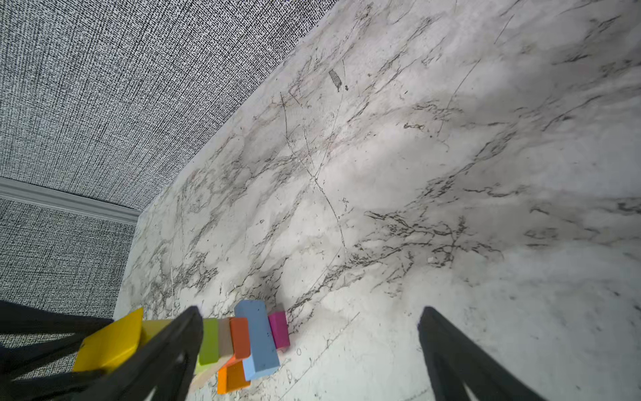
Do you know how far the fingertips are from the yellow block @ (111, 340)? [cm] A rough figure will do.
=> I'd put it at 15 centimeters.
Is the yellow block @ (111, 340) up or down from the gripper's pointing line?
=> In the gripper's own frame, the vertical direction toward the yellow block @ (111, 340) is down.
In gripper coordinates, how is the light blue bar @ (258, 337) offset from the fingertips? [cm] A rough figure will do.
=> Should be 5 centimeters to the left, 11 centimeters down and 7 centimeters forward.
